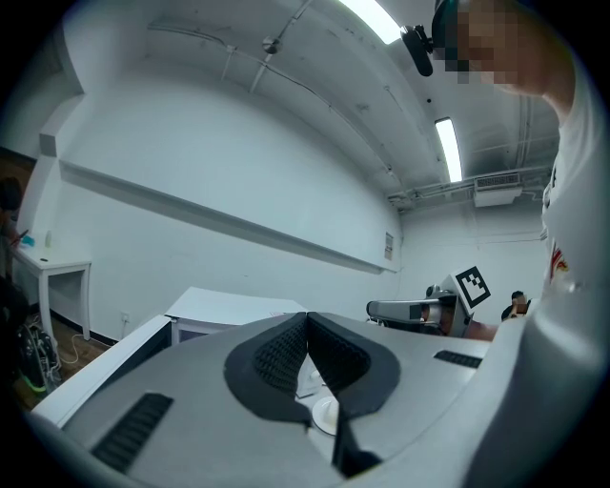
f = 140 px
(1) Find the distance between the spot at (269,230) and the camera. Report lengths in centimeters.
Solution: Around 139cm.
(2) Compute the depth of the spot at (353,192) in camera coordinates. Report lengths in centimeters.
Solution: Somewhere near 215cm.
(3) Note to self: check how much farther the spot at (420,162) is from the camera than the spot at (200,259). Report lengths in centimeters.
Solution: Something like 89cm.
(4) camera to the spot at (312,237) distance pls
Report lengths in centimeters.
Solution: Approximately 163cm.
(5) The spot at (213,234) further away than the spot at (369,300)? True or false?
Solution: false
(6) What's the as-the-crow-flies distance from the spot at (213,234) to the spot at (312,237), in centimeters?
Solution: 101cm
